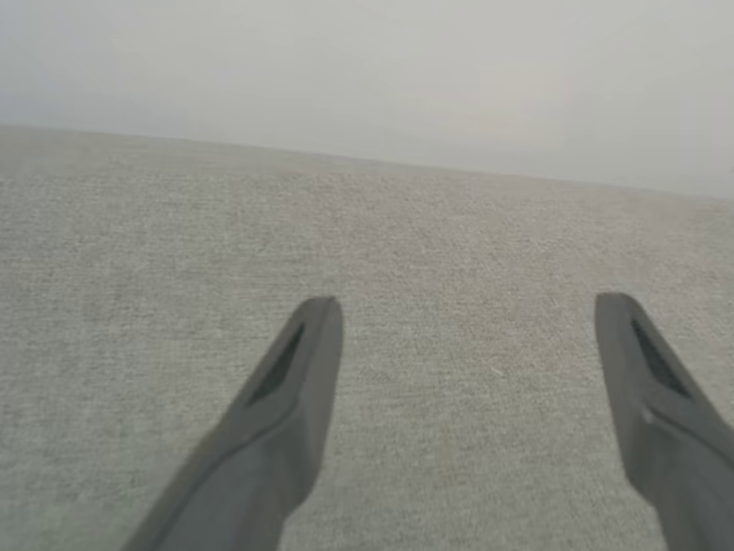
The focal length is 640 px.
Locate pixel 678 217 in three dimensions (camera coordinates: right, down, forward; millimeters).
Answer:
(188, -34, 364)

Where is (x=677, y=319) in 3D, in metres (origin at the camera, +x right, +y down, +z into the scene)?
(0.144, 0.021, 0.283)

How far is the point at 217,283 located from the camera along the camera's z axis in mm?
262

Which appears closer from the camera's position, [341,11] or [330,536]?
[330,536]

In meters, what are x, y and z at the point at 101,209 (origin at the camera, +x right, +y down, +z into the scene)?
(-0.112, -0.029, 0.292)

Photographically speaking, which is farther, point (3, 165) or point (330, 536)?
point (3, 165)

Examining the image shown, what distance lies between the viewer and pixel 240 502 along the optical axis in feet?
0.25

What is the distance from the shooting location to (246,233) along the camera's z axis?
29.2 cm

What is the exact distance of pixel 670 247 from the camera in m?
0.33

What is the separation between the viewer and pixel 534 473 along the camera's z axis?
0.698ft

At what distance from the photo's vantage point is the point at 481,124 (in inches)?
21.62

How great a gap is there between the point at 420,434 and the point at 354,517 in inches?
1.42

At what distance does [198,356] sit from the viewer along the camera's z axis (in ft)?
0.76

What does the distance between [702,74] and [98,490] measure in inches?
23.45

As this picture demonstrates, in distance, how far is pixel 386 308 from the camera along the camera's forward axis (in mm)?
264

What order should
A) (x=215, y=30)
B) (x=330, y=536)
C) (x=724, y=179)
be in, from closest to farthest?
(x=330, y=536), (x=215, y=30), (x=724, y=179)

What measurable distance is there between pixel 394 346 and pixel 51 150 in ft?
0.65

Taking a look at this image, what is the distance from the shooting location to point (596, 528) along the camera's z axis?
20.1 centimetres

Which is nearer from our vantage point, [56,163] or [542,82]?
[56,163]

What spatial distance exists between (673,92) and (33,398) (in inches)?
22.49

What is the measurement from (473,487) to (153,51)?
38.6 cm

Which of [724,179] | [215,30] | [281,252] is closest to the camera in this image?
[281,252]

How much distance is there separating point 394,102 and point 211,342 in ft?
1.10
